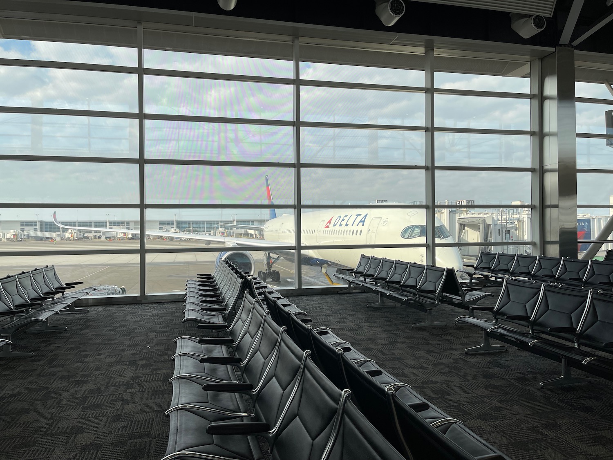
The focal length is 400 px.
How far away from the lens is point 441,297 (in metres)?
5.44

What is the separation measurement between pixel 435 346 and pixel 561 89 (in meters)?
7.51

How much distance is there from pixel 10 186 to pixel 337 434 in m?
7.83

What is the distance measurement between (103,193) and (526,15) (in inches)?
353

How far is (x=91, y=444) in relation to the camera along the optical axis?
2.47 metres

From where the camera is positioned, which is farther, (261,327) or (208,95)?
(208,95)

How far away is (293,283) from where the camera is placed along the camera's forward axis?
8.23 m

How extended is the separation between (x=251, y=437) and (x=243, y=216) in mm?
6291

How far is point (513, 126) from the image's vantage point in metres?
9.32

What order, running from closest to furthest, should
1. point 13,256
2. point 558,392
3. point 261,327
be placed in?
point 261,327 < point 558,392 < point 13,256

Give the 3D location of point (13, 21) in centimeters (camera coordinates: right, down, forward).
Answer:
(-510, -363, 704)

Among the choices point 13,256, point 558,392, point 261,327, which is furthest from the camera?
point 13,256

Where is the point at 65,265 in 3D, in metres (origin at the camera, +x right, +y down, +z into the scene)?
(-4.28, 0.64, 7.18)

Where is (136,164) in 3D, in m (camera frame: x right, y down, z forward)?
(-3.11, -1.20, 7.42)

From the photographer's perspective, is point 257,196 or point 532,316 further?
point 257,196

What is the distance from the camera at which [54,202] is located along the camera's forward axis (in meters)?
7.12

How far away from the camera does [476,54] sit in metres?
9.15

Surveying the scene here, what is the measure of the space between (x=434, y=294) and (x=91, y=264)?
5.90 meters

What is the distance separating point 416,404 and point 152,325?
445 cm

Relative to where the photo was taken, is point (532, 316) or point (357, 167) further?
point (357, 167)

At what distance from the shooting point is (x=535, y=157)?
30.8 ft

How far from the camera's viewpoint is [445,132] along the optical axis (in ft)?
28.9

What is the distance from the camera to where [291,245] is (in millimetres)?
8141
